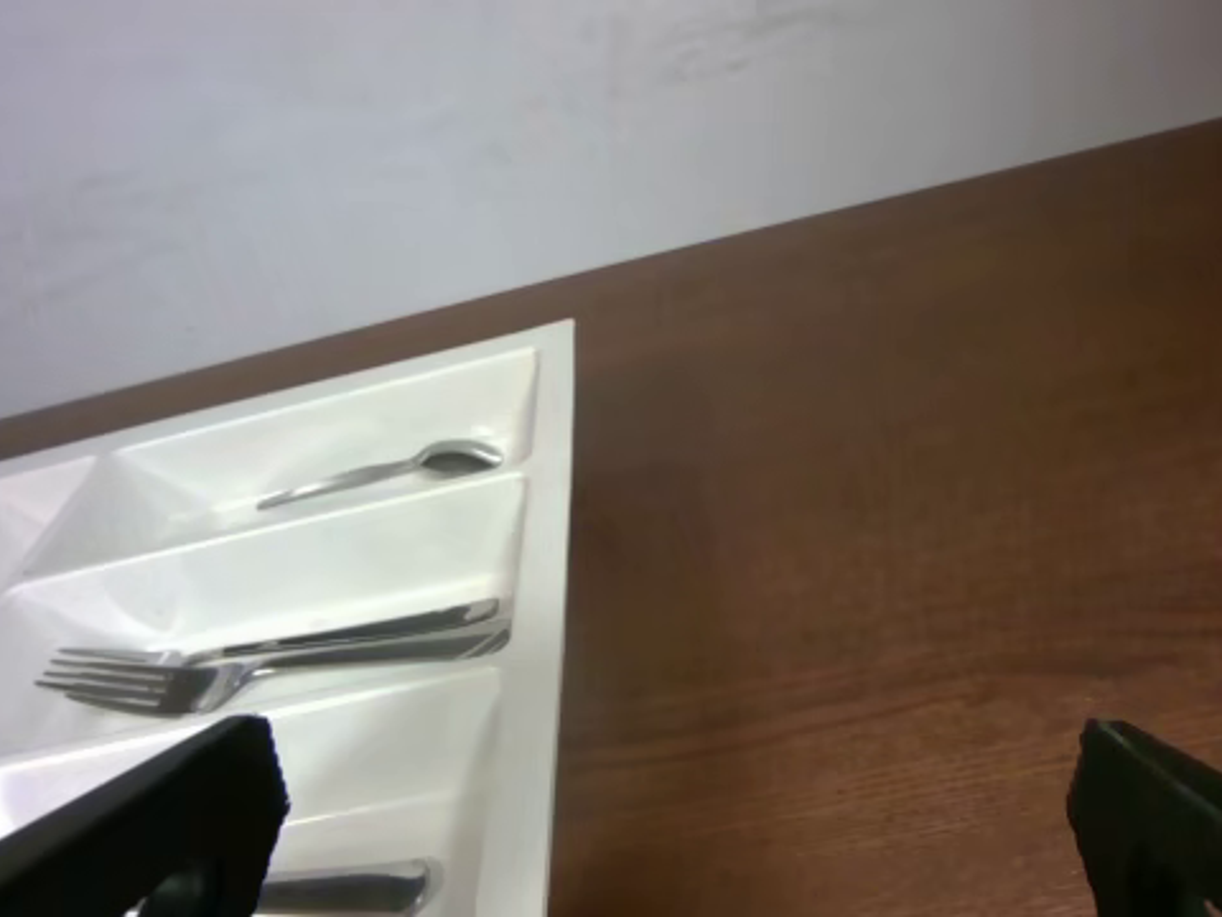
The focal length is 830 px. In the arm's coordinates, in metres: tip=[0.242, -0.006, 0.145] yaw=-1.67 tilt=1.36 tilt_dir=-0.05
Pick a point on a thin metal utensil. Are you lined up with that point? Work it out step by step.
Thin metal utensil: at (141, 689)
Spot straight below the gripper: below the image
Gap right in the image ≈ -0.265 m
Gap up in the image ≈ 0.163 m
Image right, in the arm's axes = (cos(yaw), sin(yaw)) = (cos(-1.67), sin(-1.67)) = (-0.099, -0.995)
Image up, in the arm's axes = (-sin(yaw), cos(yaw)) = (0.995, -0.099)
Move = gap right × image right + gap up × image up = -0.265 × (-0.099, -0.995) + 0.163 × (0.995, -0.099) = (0.188, 0.248) m
Target = tip + move = (0.242, -0.006) + (0.188, 0.248) = (0.430, 0.242) m
Length of the move = √(0.188² + 0.248²) = 0.311 m
Lined up (within 0.02 m)? 0.311 ≥ 0.02, so no
